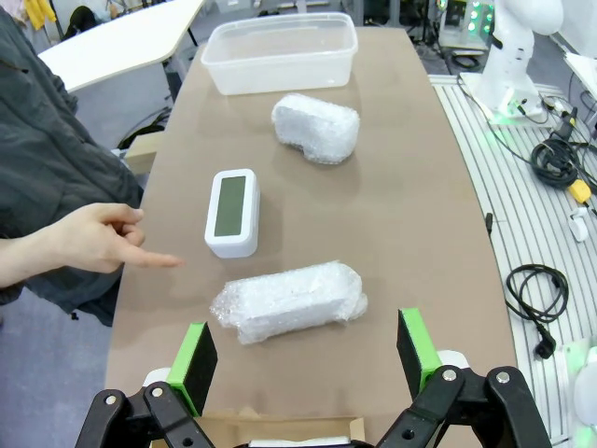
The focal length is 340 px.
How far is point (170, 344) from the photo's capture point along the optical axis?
44.6 centimetres

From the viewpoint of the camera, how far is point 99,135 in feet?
7.22

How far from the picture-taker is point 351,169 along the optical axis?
0.57m

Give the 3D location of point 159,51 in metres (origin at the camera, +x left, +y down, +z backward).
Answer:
(0.449, -0.562, -0.905)

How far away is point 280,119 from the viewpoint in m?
0.57

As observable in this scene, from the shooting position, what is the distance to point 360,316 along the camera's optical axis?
17.54 inches

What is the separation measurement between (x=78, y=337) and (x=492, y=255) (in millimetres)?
1824

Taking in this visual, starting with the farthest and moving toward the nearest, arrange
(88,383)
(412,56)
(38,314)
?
(38,314) → (88,383) → (412,56)

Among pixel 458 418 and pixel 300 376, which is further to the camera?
pixel 300 376

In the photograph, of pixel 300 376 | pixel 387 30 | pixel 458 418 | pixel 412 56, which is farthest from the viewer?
pixel 387 30

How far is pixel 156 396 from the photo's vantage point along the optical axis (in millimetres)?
91

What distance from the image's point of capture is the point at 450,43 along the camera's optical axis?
7.049 ft

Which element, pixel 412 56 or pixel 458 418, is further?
pixel 412 56

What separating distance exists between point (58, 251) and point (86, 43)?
1332 millimetres

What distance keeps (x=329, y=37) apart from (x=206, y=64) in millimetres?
315

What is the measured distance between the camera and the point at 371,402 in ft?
1.26

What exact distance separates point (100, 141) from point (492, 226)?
8.275 ft

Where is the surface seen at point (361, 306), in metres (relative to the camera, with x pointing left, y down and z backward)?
(-0.076, 0.097, -0.416)

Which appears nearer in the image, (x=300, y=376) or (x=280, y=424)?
(x=280, y=424)

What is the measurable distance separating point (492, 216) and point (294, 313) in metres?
0.51

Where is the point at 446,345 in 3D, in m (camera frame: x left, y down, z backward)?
(-0.196, 0.157, -0.411)

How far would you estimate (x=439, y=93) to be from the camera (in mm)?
863

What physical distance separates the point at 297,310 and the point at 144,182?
1643 mm
